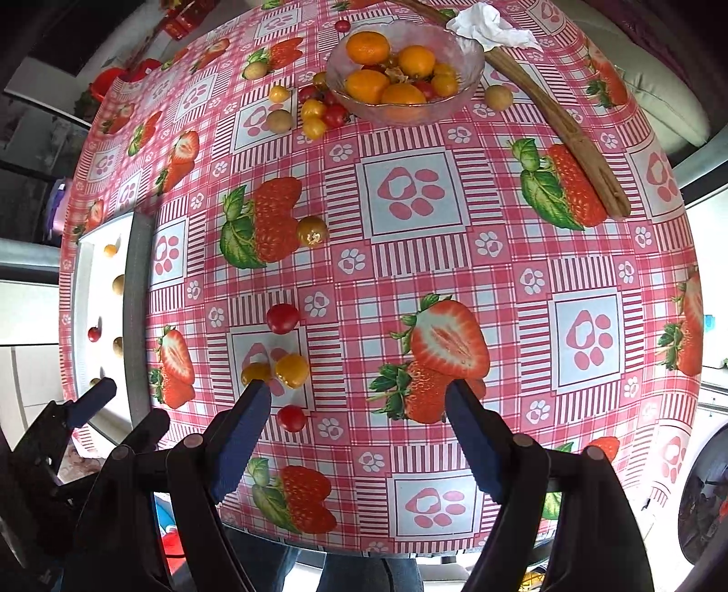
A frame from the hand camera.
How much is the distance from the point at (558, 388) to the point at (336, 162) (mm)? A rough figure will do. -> 245
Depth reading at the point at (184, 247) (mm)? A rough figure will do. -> 242
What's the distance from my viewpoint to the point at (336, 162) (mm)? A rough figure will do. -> 204
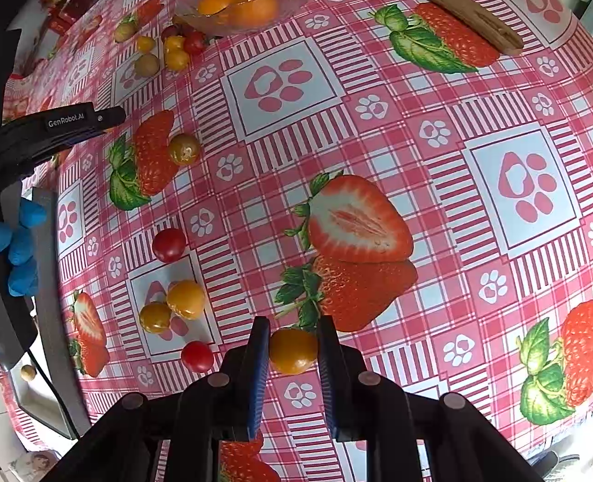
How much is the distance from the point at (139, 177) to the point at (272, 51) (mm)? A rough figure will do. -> 143
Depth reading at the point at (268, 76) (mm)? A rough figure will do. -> 179
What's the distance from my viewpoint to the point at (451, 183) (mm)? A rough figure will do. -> 142
